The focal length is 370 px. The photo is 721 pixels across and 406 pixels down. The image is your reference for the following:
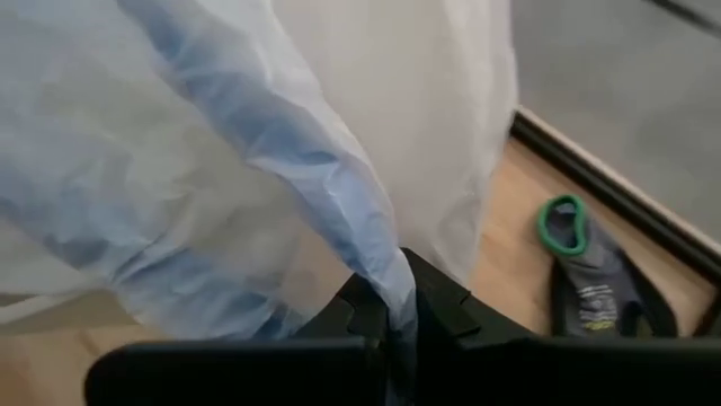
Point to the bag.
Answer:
(389,270)

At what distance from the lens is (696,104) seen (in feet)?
4.446

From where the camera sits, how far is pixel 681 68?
1.407 m

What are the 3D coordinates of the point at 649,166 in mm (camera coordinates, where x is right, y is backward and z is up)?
(1026, -1280, 129)

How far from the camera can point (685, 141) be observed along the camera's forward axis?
4.289ft

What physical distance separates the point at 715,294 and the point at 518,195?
0.686ft

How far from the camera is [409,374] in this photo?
0.082 m

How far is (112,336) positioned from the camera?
0.372 m

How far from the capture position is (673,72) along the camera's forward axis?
1403 mm

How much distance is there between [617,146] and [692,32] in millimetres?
647

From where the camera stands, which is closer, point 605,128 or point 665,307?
point 665,307

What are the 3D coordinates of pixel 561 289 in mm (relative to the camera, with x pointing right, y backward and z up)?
(203, -365, -87)

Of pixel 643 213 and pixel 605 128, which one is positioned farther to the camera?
pixel 605 128

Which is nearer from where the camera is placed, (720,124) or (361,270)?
(361,270)

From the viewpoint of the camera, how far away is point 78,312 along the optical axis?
0.381m

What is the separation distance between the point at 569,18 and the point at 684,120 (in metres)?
0.589

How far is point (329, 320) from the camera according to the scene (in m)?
0.063

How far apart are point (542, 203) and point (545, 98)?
1.164m
